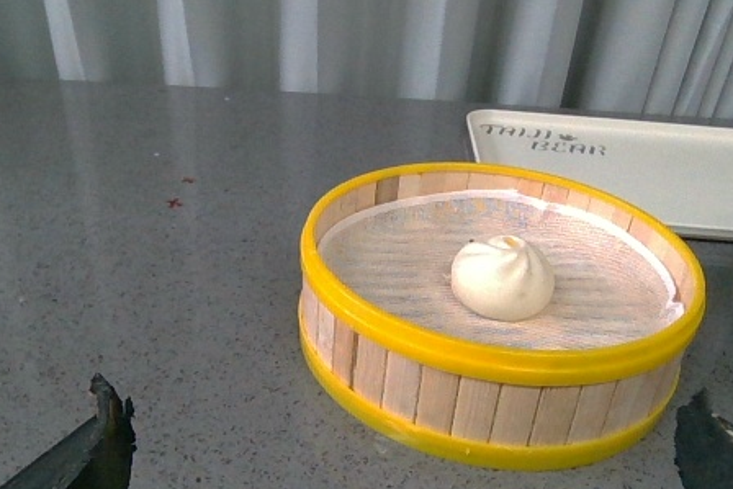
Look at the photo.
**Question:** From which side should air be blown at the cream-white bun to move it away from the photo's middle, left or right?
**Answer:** left

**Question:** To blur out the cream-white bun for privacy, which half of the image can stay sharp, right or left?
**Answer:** left

